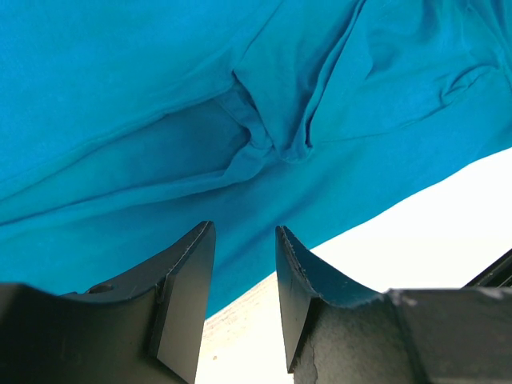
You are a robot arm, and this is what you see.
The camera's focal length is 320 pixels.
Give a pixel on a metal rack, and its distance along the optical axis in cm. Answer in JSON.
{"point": null, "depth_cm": null}
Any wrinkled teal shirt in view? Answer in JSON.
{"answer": true}
